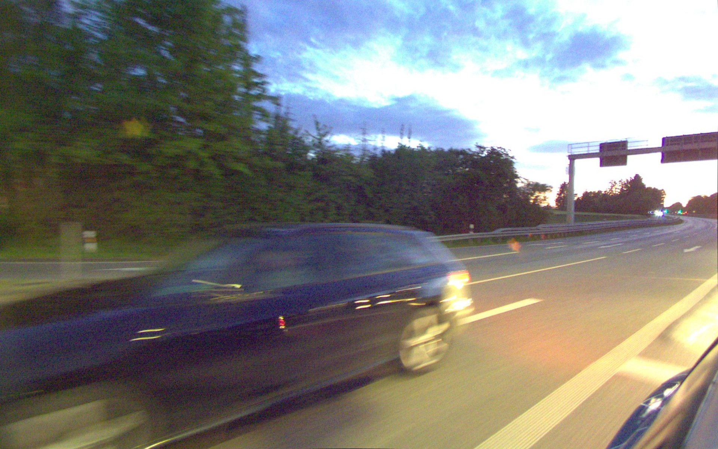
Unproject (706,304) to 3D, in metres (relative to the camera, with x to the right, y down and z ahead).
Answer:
(6.11, 1.40, 6.43)

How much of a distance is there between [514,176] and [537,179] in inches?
281

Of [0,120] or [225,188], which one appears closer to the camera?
[0,120]

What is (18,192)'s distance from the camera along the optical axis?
18693 mm

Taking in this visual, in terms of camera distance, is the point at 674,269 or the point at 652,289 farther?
the point at 674,269

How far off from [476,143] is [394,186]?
38.6 ft

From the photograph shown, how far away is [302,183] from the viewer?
2193 centimetres

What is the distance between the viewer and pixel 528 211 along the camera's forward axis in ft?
118

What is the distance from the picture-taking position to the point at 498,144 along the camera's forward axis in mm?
32675

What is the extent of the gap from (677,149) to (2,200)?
48.3m

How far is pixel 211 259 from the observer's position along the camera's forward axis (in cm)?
312

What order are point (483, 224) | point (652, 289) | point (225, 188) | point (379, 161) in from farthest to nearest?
point (483, 224) > point (379, 161) > point (225, 188) > point (652, 289)

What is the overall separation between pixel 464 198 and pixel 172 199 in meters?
20.7

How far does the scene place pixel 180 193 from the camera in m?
17.8

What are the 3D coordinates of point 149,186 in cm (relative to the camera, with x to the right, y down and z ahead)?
(-1099, -174, 1993)

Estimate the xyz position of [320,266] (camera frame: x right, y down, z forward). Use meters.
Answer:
(-0.41, 0.54, 4.53)

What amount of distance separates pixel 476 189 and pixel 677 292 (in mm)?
23634

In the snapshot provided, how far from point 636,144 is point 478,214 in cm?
1623

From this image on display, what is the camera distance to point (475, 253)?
650 inches

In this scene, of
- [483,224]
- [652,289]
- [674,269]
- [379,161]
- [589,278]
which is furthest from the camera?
[483,224]

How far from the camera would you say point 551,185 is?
1454 inches

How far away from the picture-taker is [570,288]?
796 cm

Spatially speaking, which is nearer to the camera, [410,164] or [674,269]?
[674,269]
